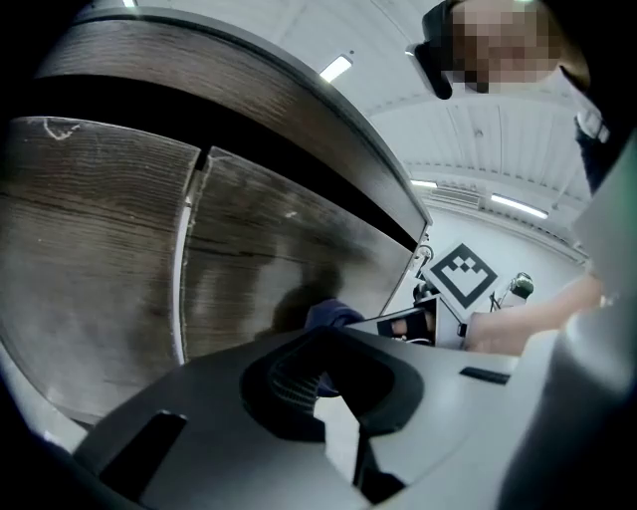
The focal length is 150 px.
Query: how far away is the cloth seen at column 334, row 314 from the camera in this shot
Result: 6.5 in
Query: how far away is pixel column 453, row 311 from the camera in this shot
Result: 4.1 in
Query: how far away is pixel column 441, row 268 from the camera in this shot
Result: 5.1 in
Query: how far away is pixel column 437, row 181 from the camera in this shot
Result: 118.5 in
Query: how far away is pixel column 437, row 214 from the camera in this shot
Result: 140.1 in
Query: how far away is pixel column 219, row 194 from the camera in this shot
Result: 3.3 in
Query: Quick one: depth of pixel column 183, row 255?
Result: 3.3 in
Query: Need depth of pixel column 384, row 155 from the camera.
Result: 5.7 in
